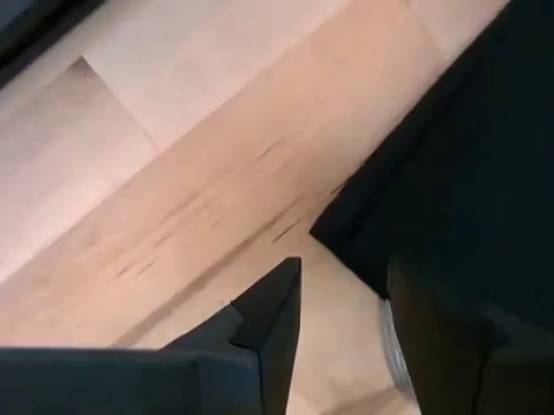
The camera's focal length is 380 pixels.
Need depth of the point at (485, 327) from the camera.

6.1 centimetres

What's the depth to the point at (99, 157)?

14.1 centimetres

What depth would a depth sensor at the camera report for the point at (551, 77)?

12.5 centimetres

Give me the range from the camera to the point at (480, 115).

12.8 centimetres

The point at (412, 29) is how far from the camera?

13.0 centimetres

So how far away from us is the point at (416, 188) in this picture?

13.2 centimetres

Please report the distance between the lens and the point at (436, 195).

13.2 centimetres

